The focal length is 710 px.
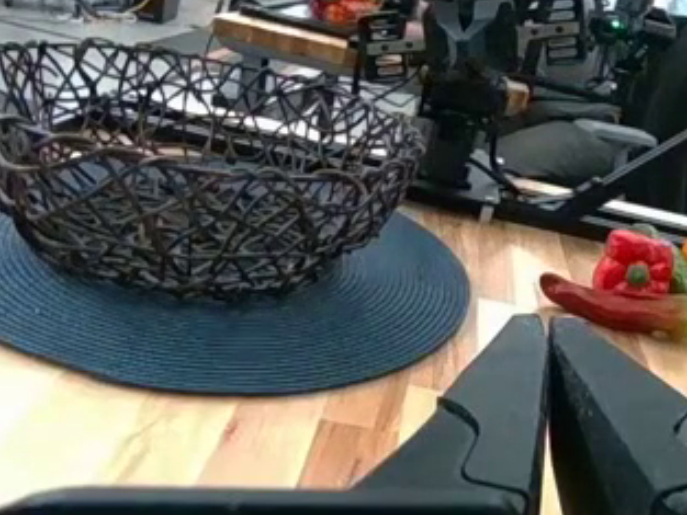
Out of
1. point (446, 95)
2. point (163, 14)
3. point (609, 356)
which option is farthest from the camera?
point (163, 14)

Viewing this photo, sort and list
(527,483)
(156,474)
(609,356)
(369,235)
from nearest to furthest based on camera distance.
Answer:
(527,483) → (609,356) → (156,474) → (369,235)

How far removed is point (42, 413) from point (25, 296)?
0.114 meters

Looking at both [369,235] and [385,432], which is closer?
[385,432]

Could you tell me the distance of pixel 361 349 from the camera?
0.462 metres

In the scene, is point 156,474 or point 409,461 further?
point 156,474

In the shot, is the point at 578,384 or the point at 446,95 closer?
the point at 578,384

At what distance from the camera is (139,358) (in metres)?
0.425

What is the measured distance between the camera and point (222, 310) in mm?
483

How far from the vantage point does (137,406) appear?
38.9 cm

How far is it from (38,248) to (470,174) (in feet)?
1.439

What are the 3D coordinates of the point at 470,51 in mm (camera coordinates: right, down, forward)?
(106, -172, 576)

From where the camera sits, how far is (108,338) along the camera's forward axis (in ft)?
1.432

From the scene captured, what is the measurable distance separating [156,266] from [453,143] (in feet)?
1.233

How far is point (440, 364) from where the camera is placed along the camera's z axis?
0.467 meters

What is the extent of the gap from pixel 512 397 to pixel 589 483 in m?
0.013

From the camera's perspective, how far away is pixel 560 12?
0.569 metres

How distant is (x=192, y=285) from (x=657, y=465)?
433mm

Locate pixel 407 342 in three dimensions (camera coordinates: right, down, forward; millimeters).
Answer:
(44, 57, 479)

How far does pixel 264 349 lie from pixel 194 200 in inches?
3.82

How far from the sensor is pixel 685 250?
64.8 centimetres

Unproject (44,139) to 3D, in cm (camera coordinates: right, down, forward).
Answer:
(-15.8, -6.5, 42.4)

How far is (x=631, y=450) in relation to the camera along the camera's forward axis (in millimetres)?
62
